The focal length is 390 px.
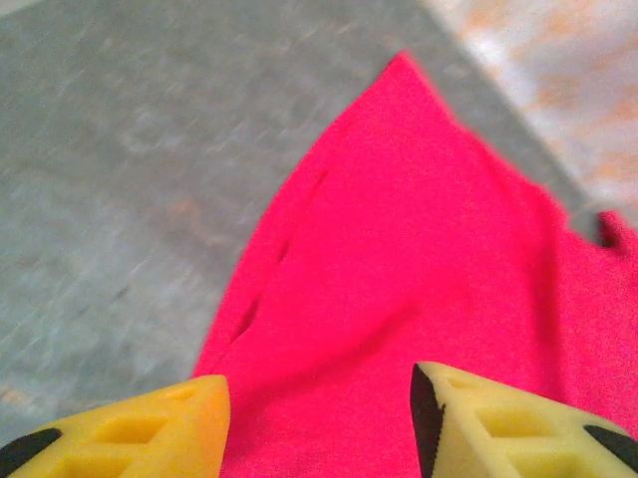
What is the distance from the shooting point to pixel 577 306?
450mm

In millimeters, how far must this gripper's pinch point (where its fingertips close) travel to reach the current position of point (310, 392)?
199

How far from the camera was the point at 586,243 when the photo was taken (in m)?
0.499

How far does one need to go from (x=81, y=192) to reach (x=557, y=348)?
1.500ft

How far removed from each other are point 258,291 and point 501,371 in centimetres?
25.0

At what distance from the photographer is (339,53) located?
0.399m

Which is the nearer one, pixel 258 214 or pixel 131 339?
pixel 131 339

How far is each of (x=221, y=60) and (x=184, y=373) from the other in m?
0.253

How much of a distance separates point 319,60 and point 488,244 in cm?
25.9

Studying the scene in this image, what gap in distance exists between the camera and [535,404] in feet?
0.229

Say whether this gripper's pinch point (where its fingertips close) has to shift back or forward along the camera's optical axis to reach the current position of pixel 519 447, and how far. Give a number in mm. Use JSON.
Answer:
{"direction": "back", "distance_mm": 35}

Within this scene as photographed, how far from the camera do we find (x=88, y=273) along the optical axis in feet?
0.803

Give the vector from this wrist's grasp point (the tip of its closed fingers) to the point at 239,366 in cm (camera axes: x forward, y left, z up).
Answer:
(17.1, 5.1, -5.1)

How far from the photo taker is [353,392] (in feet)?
0.959

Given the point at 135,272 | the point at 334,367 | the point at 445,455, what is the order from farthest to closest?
the point at 334,367 → the point at 135,272 → the point at 445,455

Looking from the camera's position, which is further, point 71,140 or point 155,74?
point 155,74

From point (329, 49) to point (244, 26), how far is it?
0.291ft

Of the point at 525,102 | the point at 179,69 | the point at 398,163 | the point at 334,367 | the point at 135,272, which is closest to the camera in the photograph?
the point at 135,272

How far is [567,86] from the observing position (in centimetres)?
50.7

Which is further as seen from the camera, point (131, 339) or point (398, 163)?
point (398, 163)

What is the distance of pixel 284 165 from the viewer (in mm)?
333

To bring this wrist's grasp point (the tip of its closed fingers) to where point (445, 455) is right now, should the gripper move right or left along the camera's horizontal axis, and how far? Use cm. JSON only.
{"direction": "right", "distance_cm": 2.3}

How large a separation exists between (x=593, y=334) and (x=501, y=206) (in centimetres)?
18.8

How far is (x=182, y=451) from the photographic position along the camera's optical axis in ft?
0.216

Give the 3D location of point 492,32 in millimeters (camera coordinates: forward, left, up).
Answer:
(510, -235, 273)

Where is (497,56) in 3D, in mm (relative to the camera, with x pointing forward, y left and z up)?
(523, -247, 248)

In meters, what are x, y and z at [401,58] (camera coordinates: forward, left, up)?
(0.440, -0.098, 0.205)
